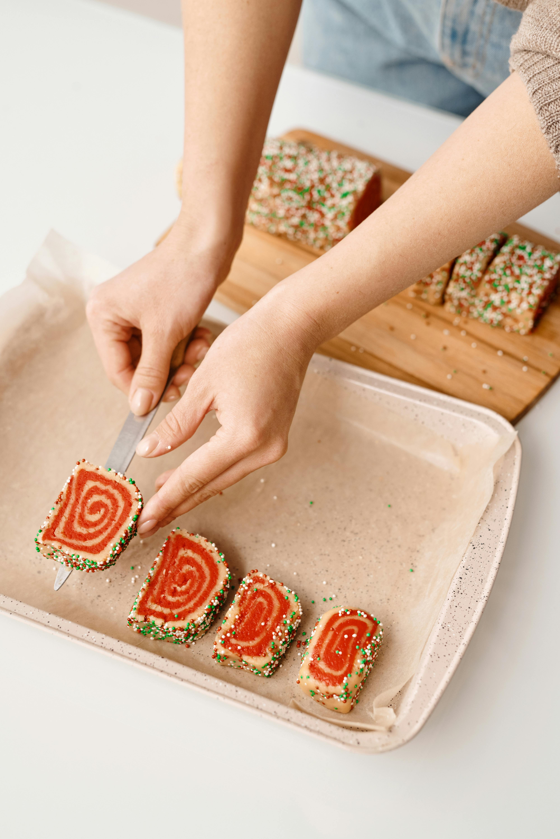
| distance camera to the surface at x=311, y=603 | 491 mm |
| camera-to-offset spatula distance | 512 mm |
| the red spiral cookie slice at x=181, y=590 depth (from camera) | 479 mm |
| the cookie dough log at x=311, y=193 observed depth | 622 mm |
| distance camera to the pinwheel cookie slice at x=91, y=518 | 487 mm |
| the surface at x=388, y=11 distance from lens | 634 mm |
